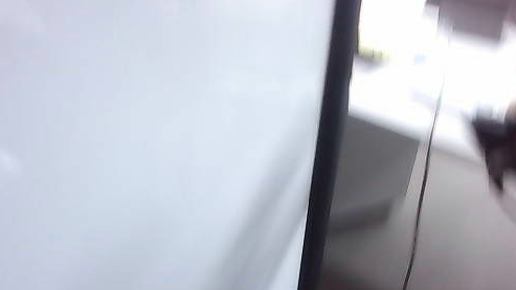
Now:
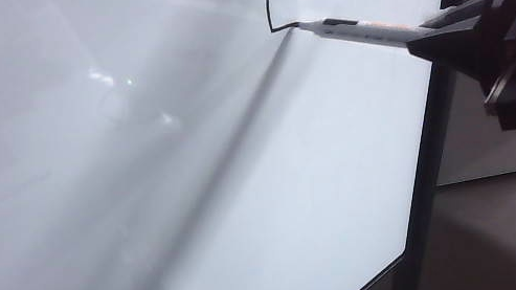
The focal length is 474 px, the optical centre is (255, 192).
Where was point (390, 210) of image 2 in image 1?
[280, 263]
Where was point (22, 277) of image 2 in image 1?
out of view
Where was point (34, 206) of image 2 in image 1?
out of view
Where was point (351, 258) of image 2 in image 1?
out of view
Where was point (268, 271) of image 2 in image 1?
out of view
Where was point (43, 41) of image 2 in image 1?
out of view
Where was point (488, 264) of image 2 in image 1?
out of view
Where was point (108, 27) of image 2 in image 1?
out of view
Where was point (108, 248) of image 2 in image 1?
out of view
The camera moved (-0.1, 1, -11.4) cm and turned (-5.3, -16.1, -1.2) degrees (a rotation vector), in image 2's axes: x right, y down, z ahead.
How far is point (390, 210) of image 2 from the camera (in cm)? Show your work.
Match in image 1: (280, 263)
Lens distortion: small
With the camera's turn undone = (280, 263) rotated by (5.3, 16.1, 1.2) degrees = (417, 223)
Parallax in x = 417 - 390 = 27 px
Pixels from centre = 417 - 255 = 162 px
Depth = (focal length × move right - pixels from centre × move ahead) / parallax = (474 × (-0.1) - 162 × (-11.4)) / 27 = (-47.4 - (-1846.8)) / 27 = 1799.4 / 27 = 66.6 cm
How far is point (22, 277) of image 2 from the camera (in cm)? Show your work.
Match in image 1: out of view, so can't triangulate
Depth ≈ 32.0 cm
